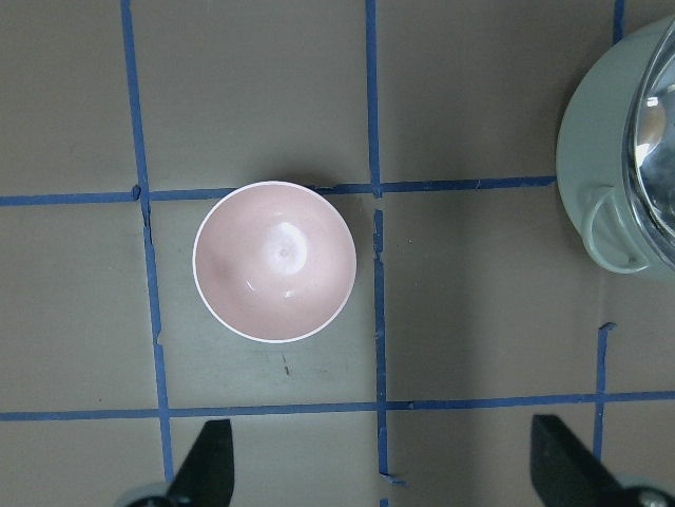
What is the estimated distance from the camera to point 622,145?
0.378 m

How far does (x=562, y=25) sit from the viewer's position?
479 millimetres

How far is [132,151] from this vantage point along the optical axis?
0.495 meters

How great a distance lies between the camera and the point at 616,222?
39.4 centimetres

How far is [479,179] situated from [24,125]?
1.523 ft

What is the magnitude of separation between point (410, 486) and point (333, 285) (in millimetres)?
252

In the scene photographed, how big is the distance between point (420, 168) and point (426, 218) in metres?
0.051

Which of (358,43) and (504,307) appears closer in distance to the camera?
(358,43)

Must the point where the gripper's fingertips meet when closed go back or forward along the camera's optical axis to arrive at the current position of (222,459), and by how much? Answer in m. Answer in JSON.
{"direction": "back", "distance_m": 0.028}

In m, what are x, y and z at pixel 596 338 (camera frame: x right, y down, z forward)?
(0.273, 0.092, 0.522)

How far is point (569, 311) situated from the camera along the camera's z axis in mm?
518

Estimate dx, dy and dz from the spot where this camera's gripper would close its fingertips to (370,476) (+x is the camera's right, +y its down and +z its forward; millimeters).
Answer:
(20, 192, 385)

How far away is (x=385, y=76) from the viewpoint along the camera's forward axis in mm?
486

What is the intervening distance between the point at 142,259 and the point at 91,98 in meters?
0.168

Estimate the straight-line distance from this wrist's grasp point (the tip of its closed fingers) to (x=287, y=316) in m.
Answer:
0.337

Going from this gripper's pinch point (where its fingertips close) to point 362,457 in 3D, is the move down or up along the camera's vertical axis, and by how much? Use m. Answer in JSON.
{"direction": "down", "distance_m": 0.170}

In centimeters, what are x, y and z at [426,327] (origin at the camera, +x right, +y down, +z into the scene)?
(9.0, 8.1, 52.1)

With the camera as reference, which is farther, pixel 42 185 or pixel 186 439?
pixel 186 439

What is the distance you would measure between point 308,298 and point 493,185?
8.72 inches

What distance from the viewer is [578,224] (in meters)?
0.465

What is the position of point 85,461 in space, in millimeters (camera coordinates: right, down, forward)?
(-286, 233, 543)

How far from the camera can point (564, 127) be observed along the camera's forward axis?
18.34 inches

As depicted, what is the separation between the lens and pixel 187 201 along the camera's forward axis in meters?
0.503

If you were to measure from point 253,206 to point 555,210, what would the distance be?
1.010 feet

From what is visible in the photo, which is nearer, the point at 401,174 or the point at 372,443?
the point at 401,174
